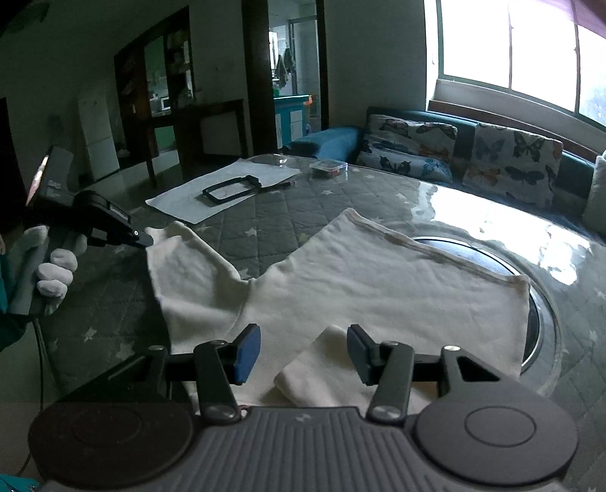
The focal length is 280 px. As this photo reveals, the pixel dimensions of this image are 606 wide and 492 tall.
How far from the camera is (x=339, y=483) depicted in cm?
3.6

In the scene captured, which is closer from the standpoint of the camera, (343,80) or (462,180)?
(462,180)

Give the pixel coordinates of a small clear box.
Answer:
[328, 168]

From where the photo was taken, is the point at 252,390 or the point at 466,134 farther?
the point at 466,134

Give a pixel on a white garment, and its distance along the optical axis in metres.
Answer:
[360,273], 0.316 metres

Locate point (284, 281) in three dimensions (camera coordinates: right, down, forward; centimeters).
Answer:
(-1.9, 1.9, 29.9)

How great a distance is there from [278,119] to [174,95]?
53.13 inches

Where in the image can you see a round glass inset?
(534, 299)

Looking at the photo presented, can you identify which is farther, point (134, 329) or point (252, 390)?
point (134, 329)

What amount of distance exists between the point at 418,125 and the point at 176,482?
6.148 ft

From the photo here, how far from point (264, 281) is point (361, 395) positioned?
14.8cm

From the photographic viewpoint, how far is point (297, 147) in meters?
1.413

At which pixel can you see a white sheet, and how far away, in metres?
(227,189), 0.545 metres

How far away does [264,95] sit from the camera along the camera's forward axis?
2336 mm

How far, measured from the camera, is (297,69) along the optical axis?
3.386 metres

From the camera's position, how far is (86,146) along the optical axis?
114.32 inches

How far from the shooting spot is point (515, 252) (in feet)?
1.108

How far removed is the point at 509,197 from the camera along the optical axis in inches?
50.19

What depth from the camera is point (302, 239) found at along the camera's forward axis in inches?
15.00

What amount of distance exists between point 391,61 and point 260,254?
6.354ft

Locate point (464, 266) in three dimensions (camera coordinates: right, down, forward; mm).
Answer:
(204, 5, 316)
